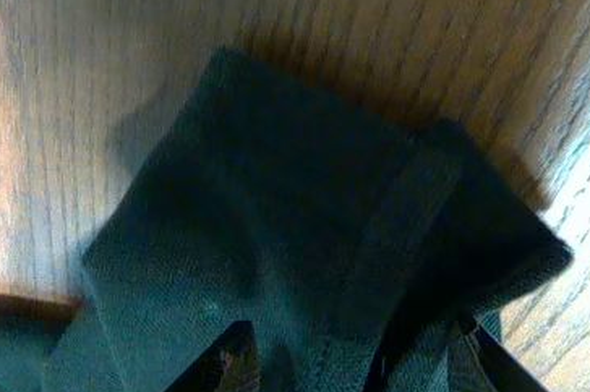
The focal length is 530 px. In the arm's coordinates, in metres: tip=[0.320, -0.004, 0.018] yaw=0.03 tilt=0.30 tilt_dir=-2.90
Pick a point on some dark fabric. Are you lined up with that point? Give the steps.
Dark fabric: at (316, 222)
Going straight down, the gripper lands at: (348, 362)
Error right in the image ≈ -0.009 m
Error up in the image ≈ 0.021 m
Image right, in the arm's axes = (cos(yaw), sin(yaw)) = (cos(0.03), sin(0.03)) = (1.000, 0.030)
Image up, in the arm's axes = (-sin(yaw), cos(yaw)) = (-0.030, 1.000)
Move = error right × image right + error up × image up = -0.009 × (1.000, 0.030) + 0.021 × (-0.030, 1.000) = (-0.010, 0.021) m
Goal = tip + move = (0.320, -0.004) + (-0.010, 0.021) = (0.310, 0.017) m
Length of the move = √((-0.010)² + 0.021²) = 0.023 m
Lined up (within 0.02 m)? 0.023 ≥ 0.02, so no
